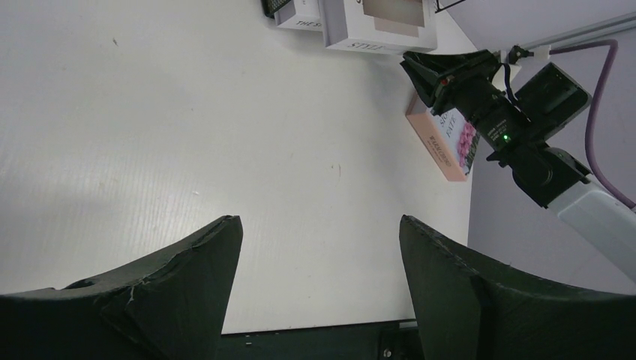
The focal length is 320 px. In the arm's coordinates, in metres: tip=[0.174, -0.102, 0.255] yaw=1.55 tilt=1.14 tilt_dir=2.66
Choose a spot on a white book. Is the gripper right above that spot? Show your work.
White book: pixel (297, 16)
Going straight down, the gripper lands at: (152, 217)
Gap right in the image ≈ 0.133 m
Gap up in the image ≈ 0.240 m
Image right, in the arm's axes = (cos(yaw), sin(yaw)) = (cos(1.55), sin(1.55)) = (0.021, 1.000)
Image up, in the arm's axes = (-sin(yaw), cos(yaw)) = (-1.000, 0.021)
Move = gap right · image right + gap up · image up = 0.133 · (0.021, 1.000) + 0.240 · (-1.000, 0.021) = (-0.237, 0.138) m
Target = tip + move = (0.174, -0.102) + (-0.237, 0.138) = (-0.063, 0.036) m
Length of the move = √((-0.237)² + 0.138²) = 0.274 m
Lined up (within 0.02 m)? 0.274 ≥ 0.02, so no
